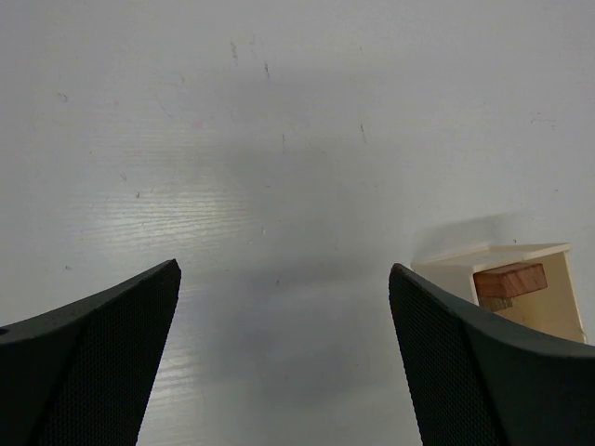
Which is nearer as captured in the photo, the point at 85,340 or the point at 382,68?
the point at 85,340

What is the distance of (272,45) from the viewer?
0.28 m

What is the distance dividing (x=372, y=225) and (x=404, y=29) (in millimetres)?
169

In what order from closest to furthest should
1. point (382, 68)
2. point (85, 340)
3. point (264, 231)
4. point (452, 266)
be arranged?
point (85, 340)
point (452, 266)
point (264, 231)
point (382, 68)

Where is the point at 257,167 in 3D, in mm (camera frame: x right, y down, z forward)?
(-29, -42, 268)

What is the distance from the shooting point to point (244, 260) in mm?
262

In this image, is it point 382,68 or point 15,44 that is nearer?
point 15,44

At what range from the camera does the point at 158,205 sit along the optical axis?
25.3 centimetres

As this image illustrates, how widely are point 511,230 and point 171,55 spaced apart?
30.6 cm

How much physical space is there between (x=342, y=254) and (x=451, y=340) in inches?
7.42

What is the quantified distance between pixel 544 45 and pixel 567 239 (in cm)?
17.8

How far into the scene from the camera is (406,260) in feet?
0.94

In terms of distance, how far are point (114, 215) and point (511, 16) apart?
37.5 centimetres

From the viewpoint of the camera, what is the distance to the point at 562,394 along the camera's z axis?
0.05 meters

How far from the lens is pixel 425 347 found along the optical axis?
0.344 feet

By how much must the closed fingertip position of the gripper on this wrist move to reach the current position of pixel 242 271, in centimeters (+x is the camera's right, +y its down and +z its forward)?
(-3.3, 1.6, 11.1)

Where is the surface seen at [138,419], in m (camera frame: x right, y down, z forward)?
(-0.049, 0.061, 0.112)

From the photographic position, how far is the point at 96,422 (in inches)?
3.51

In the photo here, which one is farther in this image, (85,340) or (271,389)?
(271,389)

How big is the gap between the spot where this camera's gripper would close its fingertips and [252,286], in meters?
0.12

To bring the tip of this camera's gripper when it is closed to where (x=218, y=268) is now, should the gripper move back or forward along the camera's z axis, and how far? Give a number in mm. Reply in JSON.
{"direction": "forward", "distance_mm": 108}

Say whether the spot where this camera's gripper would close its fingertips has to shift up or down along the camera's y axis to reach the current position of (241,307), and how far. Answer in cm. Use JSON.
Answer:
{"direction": "down", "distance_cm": 4.0}

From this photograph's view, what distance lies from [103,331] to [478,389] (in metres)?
0.09

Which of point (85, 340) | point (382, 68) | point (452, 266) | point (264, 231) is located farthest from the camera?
point (382, 68)

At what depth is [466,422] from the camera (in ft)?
0.26

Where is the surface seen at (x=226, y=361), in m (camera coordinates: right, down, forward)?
(-0.049, 0.096, 0.254)

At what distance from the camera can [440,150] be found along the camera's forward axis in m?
0.30
